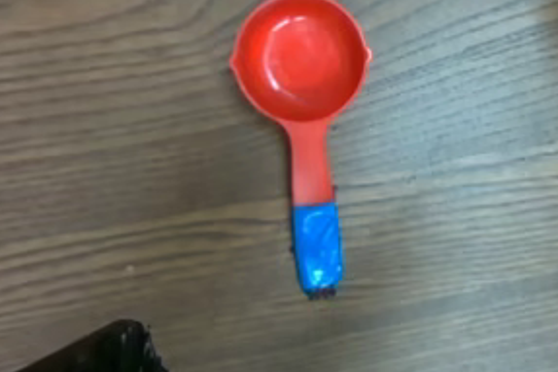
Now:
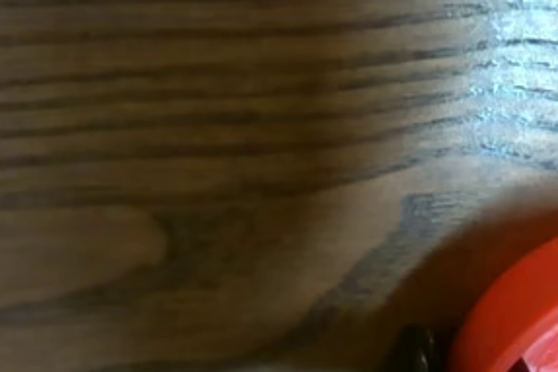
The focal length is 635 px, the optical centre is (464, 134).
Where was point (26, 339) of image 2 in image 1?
[119, 20]
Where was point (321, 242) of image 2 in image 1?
out of view
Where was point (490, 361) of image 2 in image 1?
on the gripper
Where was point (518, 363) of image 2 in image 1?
on the gripper
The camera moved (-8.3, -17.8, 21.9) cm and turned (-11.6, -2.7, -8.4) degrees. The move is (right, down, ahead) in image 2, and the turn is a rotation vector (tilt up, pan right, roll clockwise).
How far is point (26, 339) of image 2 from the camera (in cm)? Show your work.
Match in image 1: (119, 20)
Lens distortion: too large to triangulate
Depth ≈ 9.3 cm
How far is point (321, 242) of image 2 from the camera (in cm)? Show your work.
Match in image 1: out of view, so can't triangulate
Depth ≈ 9.5 cm
